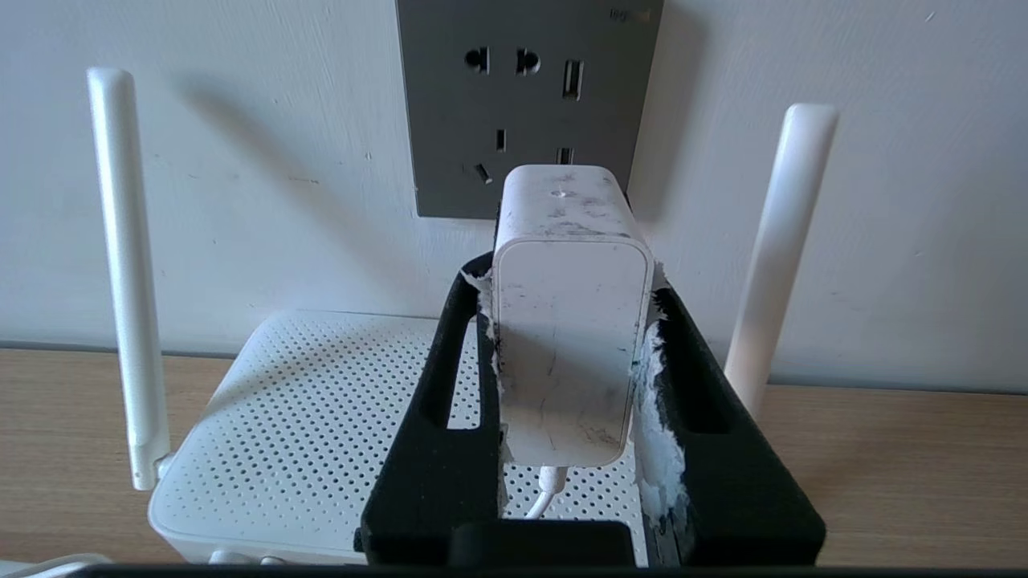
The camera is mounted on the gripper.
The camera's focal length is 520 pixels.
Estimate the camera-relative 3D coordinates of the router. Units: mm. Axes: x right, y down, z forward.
(-86, 62, 234)
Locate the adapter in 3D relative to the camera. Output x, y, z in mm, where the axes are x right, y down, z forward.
(11, 5, 100)
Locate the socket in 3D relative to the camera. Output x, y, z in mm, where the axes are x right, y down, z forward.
(5, -73, 200)
